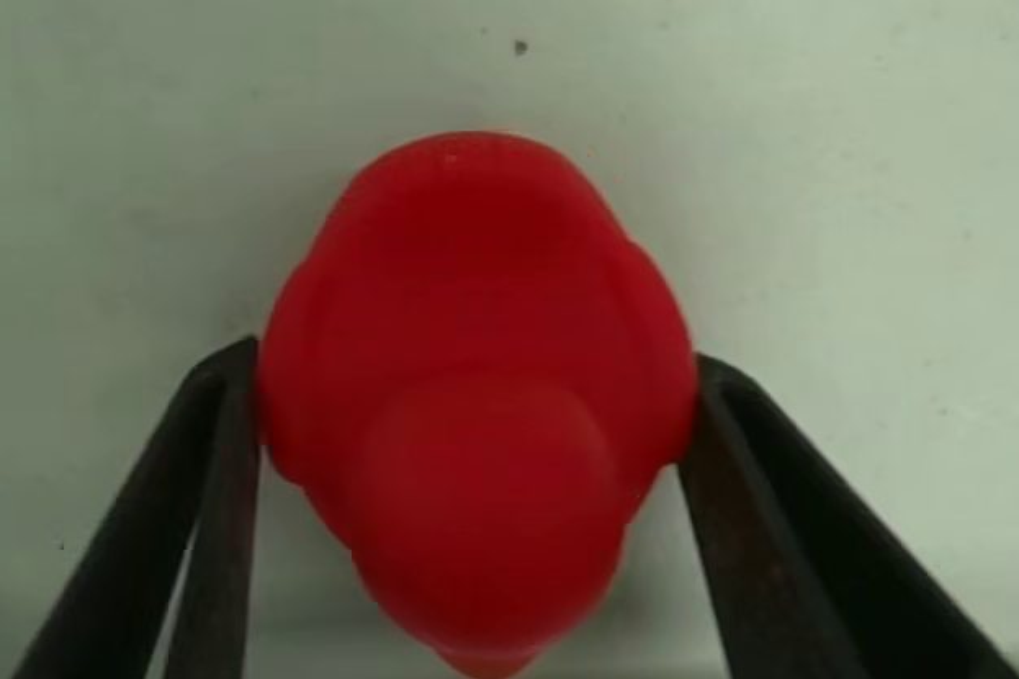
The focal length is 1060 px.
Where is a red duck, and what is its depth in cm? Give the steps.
Location: (486, 391)
Endpoints: (335, 203), (617, 563)
Apparent size = √((617 - 335)² + (563 - 203)²) = 457 px
Real size ≈ 5.0 cm
Depth = focal length · real size / apparent size = 1060 · 5.0 / 457 = 11.6 cm
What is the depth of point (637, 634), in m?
0.134
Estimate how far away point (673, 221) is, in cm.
12.2
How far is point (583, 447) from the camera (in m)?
0.110
